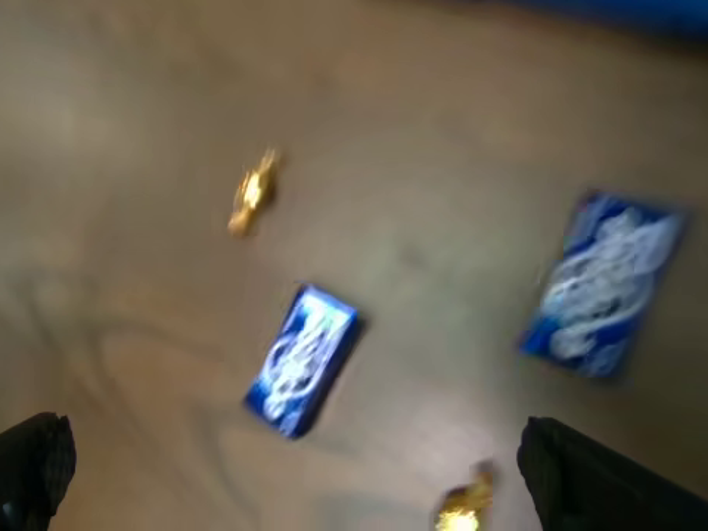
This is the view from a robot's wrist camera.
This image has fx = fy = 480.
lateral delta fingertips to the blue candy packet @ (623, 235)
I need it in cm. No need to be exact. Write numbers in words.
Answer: Thirteen centimetres to the right
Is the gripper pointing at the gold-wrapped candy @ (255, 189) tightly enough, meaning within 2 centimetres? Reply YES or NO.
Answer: NO
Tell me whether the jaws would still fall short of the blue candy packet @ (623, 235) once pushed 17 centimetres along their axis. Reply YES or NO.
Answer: NO
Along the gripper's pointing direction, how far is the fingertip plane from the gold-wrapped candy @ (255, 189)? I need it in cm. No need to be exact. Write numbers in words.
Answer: Twenty centimetres
